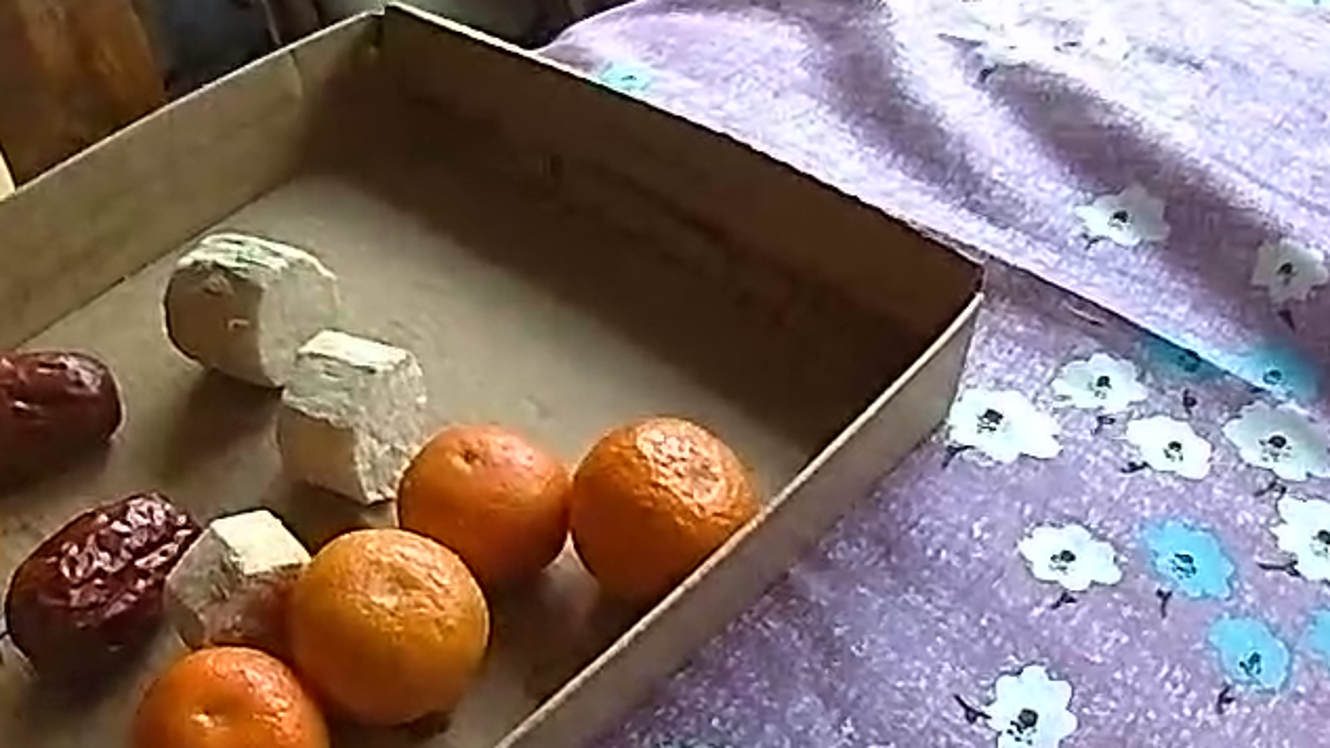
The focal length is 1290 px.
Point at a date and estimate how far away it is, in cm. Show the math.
Pixel: (80, 606)
Opposite edges: (52, 533), (152, 633)
Size in the image = √((152 − 52)² + (633 − 533)²) = 141 px
True size ≈ 2.8 cm
Distance = focal length × true size ÷ size in the image = 1290 × 2.8 ÷ 141 = 25.6 cm
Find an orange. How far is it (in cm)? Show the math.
Pixel: (232, 738)
Opposite edges: (133, 746), (328, 746)
Size in the image = 328 − 133 = 195 px
True size ≈ 3.4 cm
Distance = focal length × true size ÷ size in the image = 1290 × 3.4 ÷ 195 = 22.5 cm
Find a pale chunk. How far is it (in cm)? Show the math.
Pixel: (242, 303)
Opposite edges: (228, 374), (272, 242)
Size in the image = √((272 − 228)² + (374 − 242)²) = 139 px
True size ≈ 3.1 cm
Distance = focal length × true size ÷ size in the image = 1290 × 3.1 ÷ 139 = 28.8 cm
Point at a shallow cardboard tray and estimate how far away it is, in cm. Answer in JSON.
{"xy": [580, 255], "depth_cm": 32.6}
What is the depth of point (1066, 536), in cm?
25.6
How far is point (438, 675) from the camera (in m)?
0.226
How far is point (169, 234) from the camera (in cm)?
34.7
